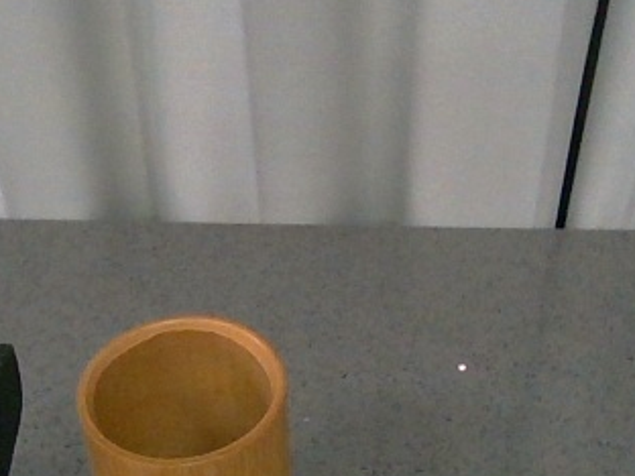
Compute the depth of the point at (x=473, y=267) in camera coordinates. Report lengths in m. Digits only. 0.605
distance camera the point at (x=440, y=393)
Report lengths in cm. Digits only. 49.6
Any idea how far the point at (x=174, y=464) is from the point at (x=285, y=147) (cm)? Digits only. 36.6
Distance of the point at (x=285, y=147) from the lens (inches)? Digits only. 24.3
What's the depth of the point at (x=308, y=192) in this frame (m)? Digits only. 0.644
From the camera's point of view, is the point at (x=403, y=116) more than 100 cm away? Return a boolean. False
